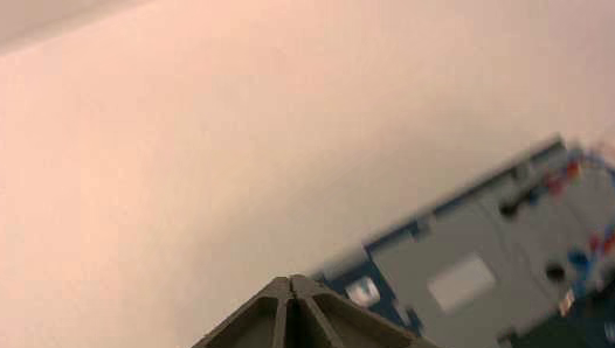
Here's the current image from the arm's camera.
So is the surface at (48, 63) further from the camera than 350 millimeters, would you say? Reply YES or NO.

YES

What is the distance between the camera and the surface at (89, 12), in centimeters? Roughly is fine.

It's roughly 53 centimeters from the lens.

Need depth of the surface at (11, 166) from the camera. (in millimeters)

Roughly 453 millimeters from the viewpoint.

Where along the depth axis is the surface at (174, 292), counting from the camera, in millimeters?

It's about 425 millimeters away.

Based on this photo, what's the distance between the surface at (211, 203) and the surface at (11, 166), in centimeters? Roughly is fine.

I get 19 centimeters.

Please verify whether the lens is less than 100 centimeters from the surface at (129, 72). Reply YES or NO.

YES

